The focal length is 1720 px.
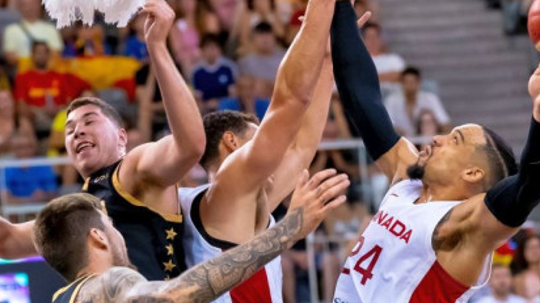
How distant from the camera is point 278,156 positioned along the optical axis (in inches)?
261

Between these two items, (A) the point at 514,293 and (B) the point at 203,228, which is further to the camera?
(A) the point at 514,293

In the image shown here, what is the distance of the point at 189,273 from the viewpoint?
5609 millimetres

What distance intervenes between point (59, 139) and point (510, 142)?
4715 mm

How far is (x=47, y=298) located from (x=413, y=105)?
541 centimetres

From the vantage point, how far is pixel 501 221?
20.9 feet

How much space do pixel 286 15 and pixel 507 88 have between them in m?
2.63

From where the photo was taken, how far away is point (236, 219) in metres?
6.85

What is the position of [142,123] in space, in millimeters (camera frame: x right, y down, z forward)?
(-1118, -241, 15067)

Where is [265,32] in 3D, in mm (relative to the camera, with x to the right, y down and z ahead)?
(-42, -1114, 16078)

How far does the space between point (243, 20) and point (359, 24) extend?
9266 mm

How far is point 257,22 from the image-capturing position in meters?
16.4

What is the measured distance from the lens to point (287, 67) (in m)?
6.69

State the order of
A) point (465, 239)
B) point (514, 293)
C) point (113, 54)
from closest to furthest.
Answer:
point (465, 239) → point (514, 293) → point (113, 54)

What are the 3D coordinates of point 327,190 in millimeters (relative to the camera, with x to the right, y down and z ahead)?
(193, 133, 5816)

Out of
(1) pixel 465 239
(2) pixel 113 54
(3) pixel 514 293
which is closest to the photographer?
(1) pixel 465 239

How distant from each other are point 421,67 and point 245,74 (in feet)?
10.3

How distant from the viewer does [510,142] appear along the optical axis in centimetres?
1691

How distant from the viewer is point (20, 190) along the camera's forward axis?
14.2m

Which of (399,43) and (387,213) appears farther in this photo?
(399,43)

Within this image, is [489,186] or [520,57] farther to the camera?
[520,57]

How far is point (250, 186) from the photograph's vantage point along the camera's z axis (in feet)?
22.2

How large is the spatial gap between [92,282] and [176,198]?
3.92ft
